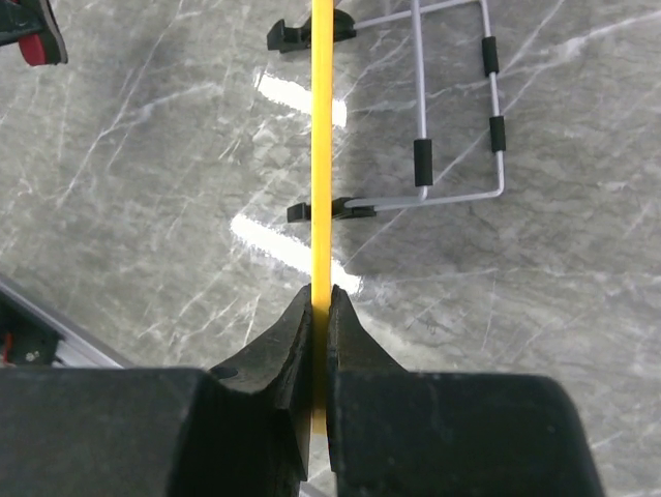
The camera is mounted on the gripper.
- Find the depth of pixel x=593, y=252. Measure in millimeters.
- roughly 293 millimeters
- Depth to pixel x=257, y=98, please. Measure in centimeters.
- roughly 37.2 centimeters
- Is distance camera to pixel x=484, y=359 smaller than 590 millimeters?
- yes
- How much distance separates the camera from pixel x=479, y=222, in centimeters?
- roughly 31.8 centimeters
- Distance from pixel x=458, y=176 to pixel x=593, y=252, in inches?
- roughly 4.4 inches
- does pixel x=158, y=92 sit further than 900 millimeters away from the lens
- no
